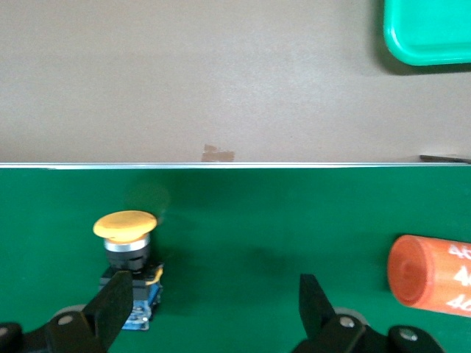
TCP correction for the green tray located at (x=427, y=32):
0.176m to the right, 0.175m up
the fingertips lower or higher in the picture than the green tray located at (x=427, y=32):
lower
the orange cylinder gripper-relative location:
0.131m to the right, 0.001m up, 0.012m forward
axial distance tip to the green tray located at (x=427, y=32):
0.099m
